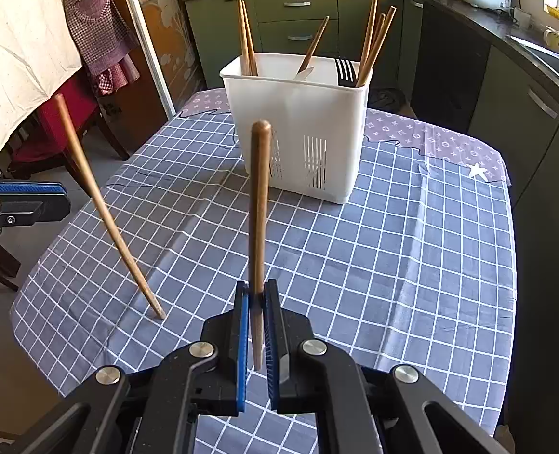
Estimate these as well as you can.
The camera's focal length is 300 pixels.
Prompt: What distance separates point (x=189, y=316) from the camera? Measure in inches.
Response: It's about 11.2 in away.

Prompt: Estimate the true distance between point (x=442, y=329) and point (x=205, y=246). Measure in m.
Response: Roughly 0.275 m.

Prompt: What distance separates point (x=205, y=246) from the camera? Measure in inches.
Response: Depth: 13.1 in.

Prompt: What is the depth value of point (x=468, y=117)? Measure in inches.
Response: 37.8 in.

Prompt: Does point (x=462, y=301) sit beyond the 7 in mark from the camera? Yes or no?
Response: Yes

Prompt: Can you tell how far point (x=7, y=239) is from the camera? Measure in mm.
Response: 1321 mm from the camera.

